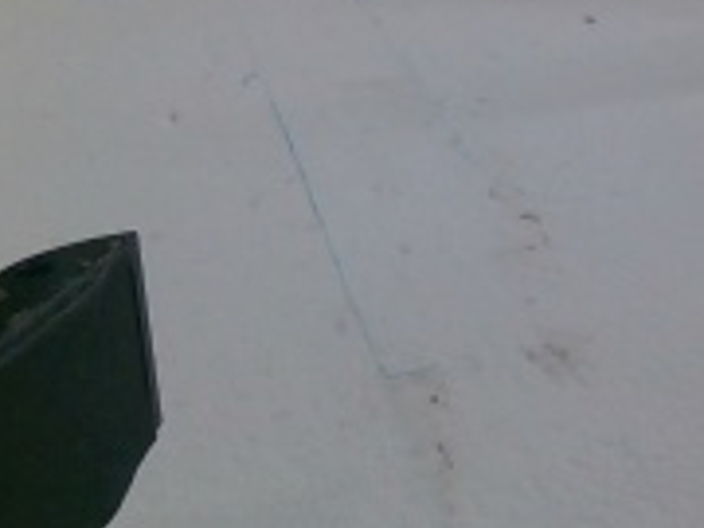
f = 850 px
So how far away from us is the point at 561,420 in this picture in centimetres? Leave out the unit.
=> 19.4
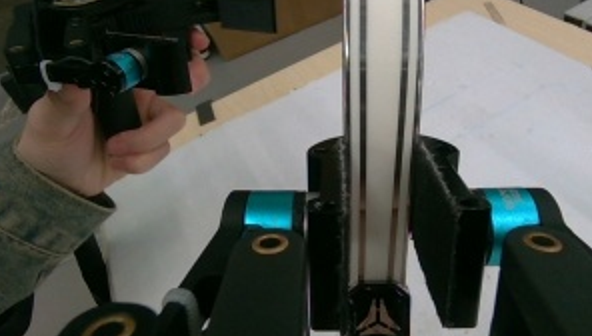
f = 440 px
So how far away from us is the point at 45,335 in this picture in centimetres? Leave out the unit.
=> 127.8
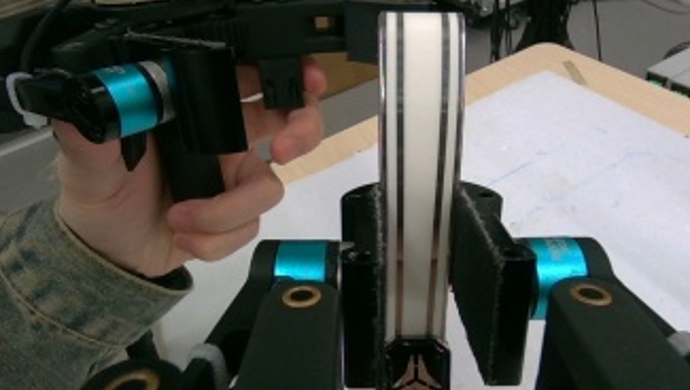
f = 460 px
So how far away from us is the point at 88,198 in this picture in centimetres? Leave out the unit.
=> 21.0
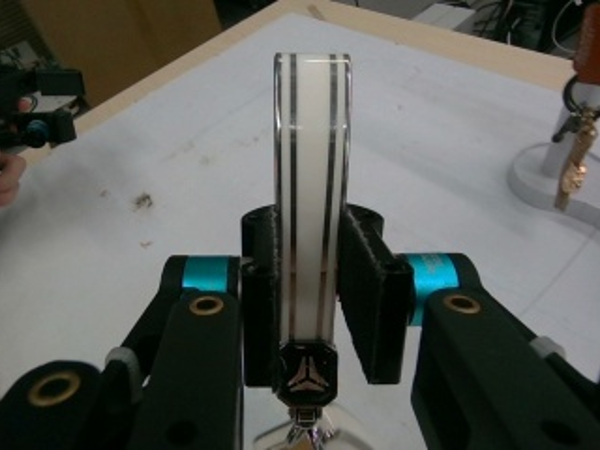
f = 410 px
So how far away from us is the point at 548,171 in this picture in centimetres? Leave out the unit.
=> 30.0
